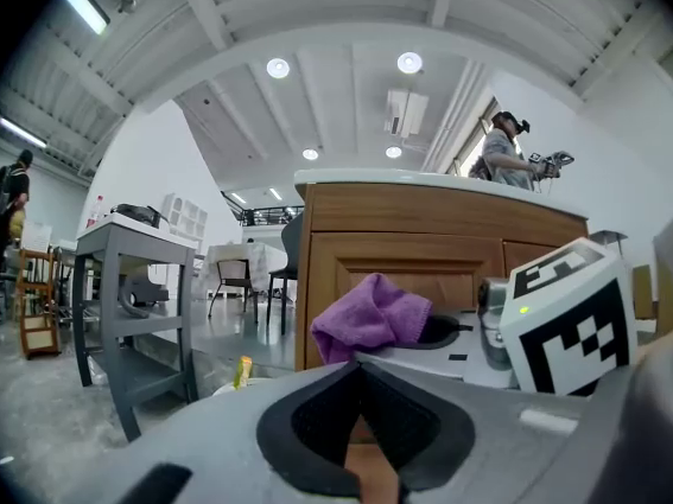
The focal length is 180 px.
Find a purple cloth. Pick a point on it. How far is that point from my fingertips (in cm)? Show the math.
Where the fingertips would meet: at (372, 356), depth ~ 11.0 cm
Purple cloth: at (376, 316), depth ~ 14.2 cm
Ahead = object depth - fingertip depth = 14.2 - 11.0 = 3.2 cm
Right of the fingertips ~ 0.6 cm
Down from the fingertips ~ -2.0 cm
Total distance = sqrt(ahead**2 + right**2 + down**2) = sqrt(3.2**2 + 0.6**2 + (-2.0)**2) = 3.8 cm
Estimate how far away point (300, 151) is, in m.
5.040
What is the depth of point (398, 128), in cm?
425.3
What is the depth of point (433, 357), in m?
0.108
